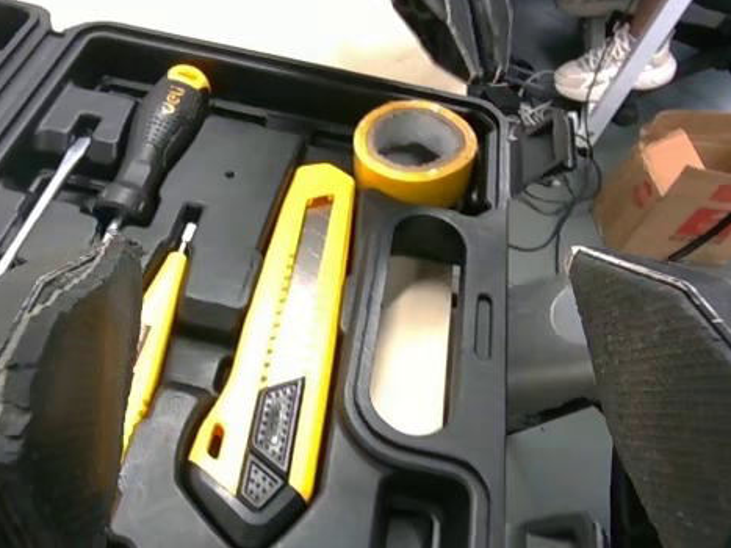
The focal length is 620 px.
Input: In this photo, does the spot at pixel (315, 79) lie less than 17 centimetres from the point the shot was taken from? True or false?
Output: false
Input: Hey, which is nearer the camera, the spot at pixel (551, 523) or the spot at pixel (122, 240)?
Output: spot at pixel (122, 240)
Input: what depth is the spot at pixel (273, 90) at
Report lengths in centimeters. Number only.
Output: 26.7
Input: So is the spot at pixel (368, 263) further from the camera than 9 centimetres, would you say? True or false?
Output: true
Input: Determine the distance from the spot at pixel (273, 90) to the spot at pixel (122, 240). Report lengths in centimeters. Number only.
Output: 19.1
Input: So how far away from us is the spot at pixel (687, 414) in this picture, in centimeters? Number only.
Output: 7.4
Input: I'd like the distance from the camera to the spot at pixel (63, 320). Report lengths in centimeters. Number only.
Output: 6.3
